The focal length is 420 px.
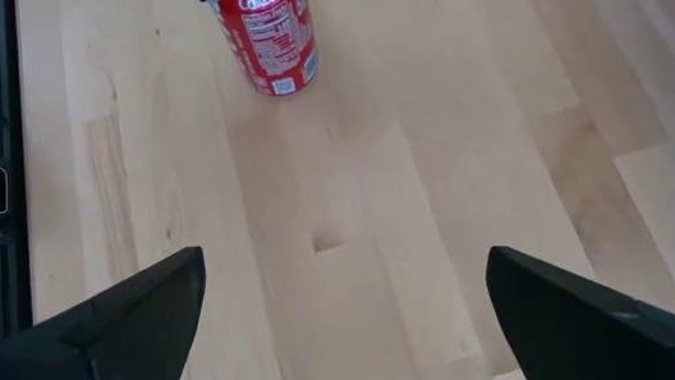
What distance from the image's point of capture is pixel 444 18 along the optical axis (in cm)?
37.4

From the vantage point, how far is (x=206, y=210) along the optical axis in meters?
0.33

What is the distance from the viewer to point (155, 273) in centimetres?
8.5

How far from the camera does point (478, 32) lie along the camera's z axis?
0.37 meters

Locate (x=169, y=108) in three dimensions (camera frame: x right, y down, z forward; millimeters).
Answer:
(-150, -73, 364)

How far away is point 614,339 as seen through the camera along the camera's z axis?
0.238 ft

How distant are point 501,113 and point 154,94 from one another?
0.30 m

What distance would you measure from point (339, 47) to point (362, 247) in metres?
0.18

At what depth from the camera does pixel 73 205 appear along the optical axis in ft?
1.12

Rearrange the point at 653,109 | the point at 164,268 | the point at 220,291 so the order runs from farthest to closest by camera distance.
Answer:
the point at 653,109
the point at 220,291
the point at 164,268

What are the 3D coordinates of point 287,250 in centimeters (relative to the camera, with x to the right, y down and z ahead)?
(-3.9, 4.6, 32.0)

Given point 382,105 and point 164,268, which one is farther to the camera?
point 382,105

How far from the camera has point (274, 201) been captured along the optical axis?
33.2cm

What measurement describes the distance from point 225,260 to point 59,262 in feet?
0.47

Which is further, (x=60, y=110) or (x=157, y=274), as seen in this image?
(x=60, y=110)

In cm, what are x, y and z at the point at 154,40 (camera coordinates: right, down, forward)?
(-17.4, -14.2, 38.8)

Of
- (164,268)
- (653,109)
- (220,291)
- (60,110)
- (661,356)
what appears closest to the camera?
(661,356)

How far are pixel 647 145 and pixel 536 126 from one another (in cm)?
8.0

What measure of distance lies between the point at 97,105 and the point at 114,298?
14.28 inches

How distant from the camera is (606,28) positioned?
36.2cm

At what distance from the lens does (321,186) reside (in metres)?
0.33

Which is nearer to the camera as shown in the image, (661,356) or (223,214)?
(661,356)

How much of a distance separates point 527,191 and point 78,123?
386 millimetres
